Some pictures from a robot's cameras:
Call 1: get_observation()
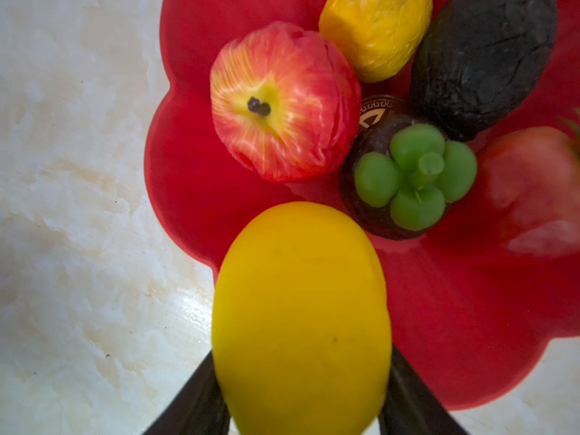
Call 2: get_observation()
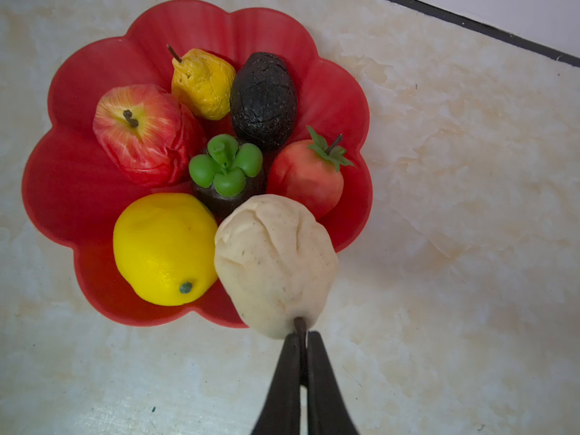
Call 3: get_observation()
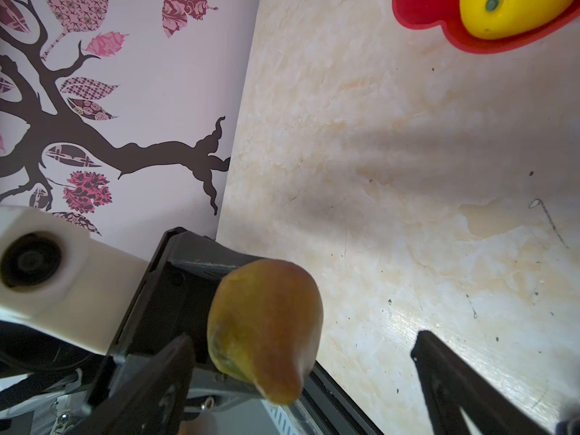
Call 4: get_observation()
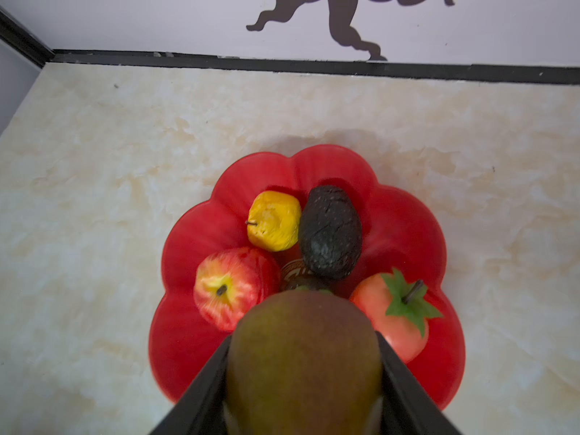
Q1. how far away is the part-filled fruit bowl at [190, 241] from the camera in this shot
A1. I'd estimate 24.7 cm.

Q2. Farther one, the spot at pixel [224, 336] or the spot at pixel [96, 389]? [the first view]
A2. The spot at pixel [96, 389] lies farther out.

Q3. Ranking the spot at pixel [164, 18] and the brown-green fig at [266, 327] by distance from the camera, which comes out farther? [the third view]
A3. The spot at pixel [164, 18] is further away.

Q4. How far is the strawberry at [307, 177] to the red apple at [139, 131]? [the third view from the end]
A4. 11.8 cm

